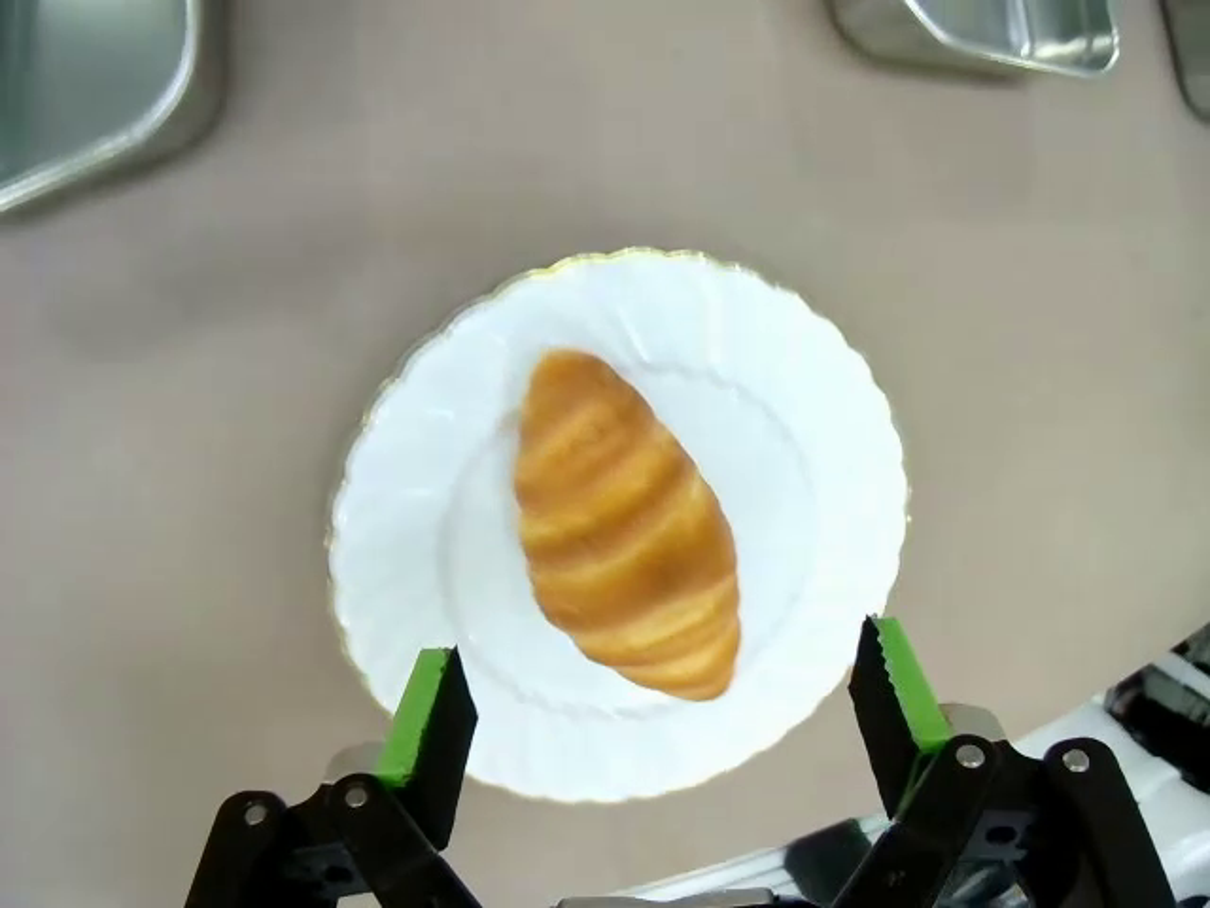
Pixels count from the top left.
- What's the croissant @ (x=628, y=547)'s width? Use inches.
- Around 2.6 in
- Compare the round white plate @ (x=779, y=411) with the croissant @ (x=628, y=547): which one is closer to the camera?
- The croissant
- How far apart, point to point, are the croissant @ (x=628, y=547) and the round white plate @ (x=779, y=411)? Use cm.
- Around 8.3 cm
